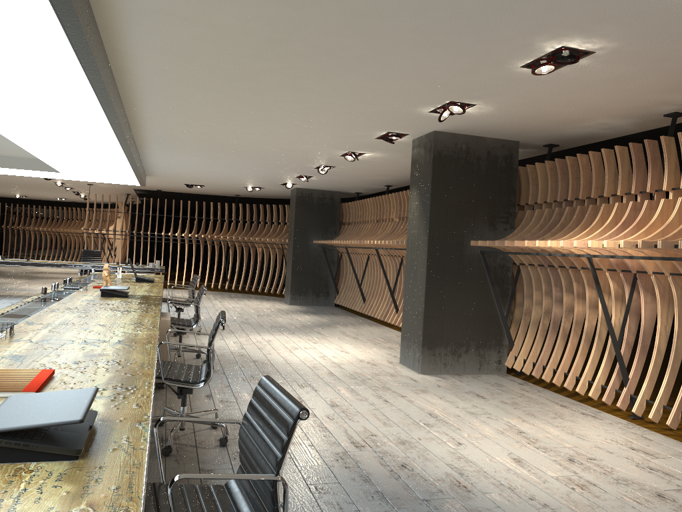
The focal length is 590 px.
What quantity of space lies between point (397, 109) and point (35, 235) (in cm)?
2583

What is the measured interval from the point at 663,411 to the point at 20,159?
1127 centimetres

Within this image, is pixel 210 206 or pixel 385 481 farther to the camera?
pixel 210 206

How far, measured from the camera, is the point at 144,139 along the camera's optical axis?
8.45m

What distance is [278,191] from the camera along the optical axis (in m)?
15.2

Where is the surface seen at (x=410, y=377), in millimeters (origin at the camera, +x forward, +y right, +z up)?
(6524, 769, -1448)

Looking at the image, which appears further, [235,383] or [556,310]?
[556,310]

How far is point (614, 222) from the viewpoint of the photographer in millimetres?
5657

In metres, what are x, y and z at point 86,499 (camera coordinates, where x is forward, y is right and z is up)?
(1.33, -0.57, -0.57)

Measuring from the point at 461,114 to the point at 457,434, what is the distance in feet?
9.62

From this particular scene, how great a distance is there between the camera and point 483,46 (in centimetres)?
398

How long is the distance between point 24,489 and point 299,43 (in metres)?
3.43

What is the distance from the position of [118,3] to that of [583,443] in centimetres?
444

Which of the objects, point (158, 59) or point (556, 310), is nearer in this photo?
point (158, 59)

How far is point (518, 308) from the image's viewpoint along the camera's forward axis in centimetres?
725

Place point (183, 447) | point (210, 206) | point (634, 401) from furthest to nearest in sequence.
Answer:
point (210, 206) > point (634, 401) > point (183, 447)

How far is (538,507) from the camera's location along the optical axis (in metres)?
3.24

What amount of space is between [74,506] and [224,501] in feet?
2.77

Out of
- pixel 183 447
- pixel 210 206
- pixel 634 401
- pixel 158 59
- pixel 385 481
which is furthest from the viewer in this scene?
pixel 210 206

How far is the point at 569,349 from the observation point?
243 inches

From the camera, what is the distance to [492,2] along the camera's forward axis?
3.30m

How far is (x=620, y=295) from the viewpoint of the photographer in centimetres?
568

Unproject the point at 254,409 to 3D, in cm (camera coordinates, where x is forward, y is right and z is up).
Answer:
(213, -31, -59)
